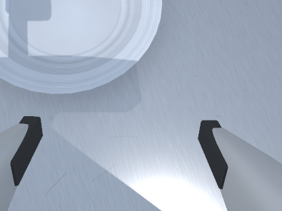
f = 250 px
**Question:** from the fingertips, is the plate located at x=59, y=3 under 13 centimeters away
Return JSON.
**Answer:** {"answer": false}

